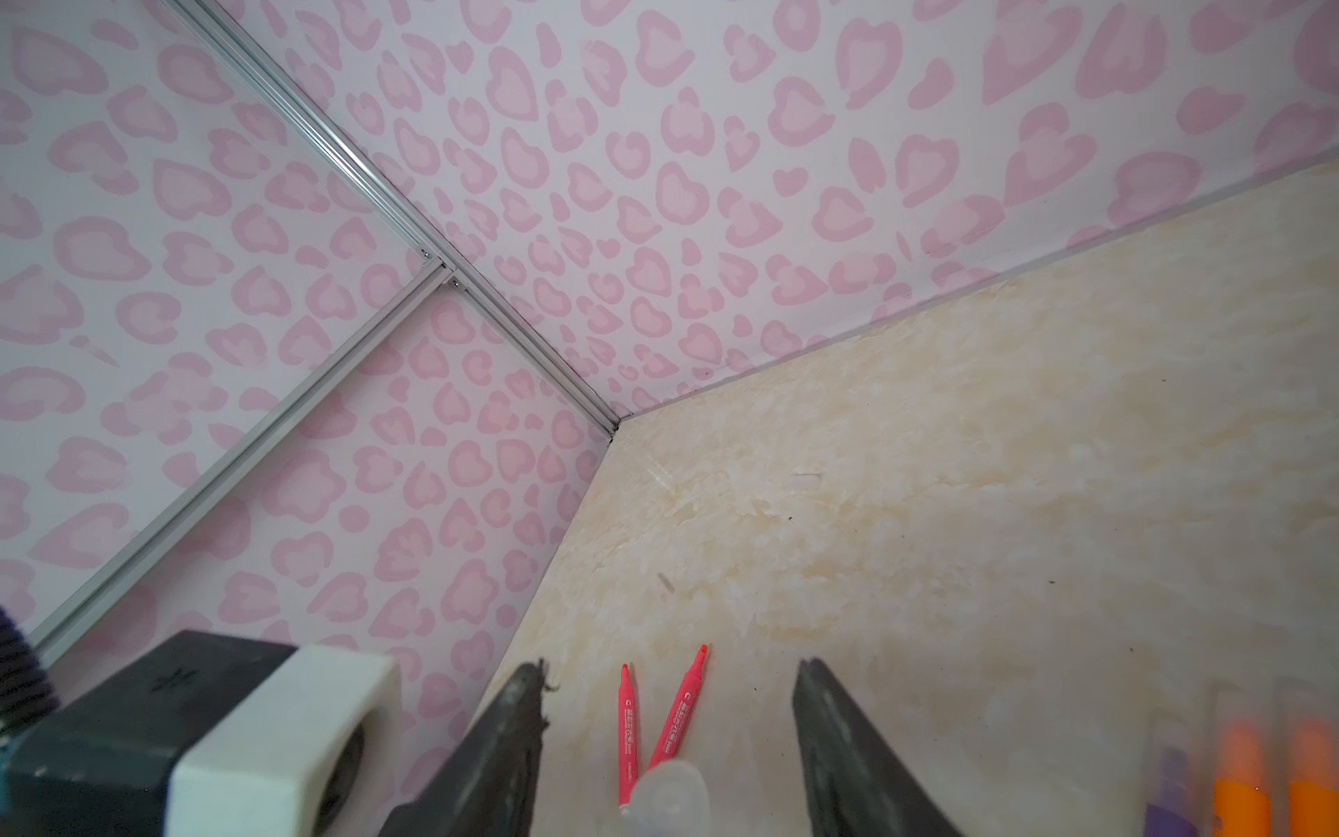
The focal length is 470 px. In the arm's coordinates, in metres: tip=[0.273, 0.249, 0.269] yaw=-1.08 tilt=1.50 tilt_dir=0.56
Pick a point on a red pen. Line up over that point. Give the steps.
Red pen: pixel (676, 725)
Spot straight below the gripper: below the image
Offset right in the image ~ -0.195 m
Offset up in the image ~ 0.150 m
Image right, in the arm's axes = (cos(yaw), sin(yaw)) = (cos(-1.08), sin(-1.08)) = (0.471, -0.882)
Image up, in the arm's axes = (-sin(yaw), cos(yaw)) = (0.882, 0.471)
Move = offset right * image right + offset up * image up = -0.195 * (0.471, -0.882) + 0.150 * (0.882, 0.471) = (0.040, 0.243) m
New position = tip + move = (0.273, 0.249) + (0.040, 0.243) = (0.313, 0.492) m
Length of the move = sqrt(0.040**2 + 0.243**2) = 0.246 m
Lined up before the move (within 0.02 m)? 0.246 >= 0.02, so no
